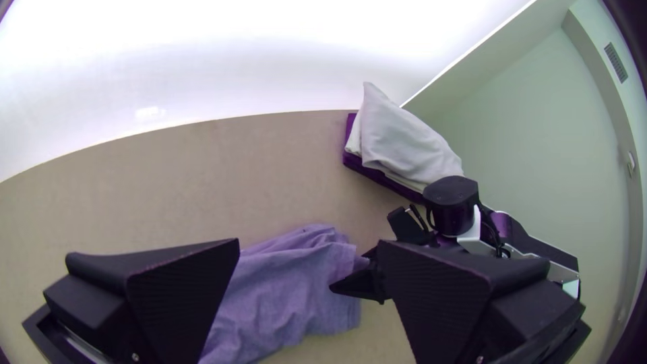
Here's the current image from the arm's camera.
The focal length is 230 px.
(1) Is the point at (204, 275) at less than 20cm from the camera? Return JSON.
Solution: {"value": true}
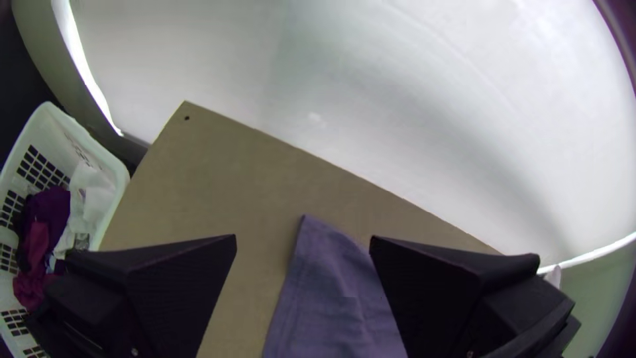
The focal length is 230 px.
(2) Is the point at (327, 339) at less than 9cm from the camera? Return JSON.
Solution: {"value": false}
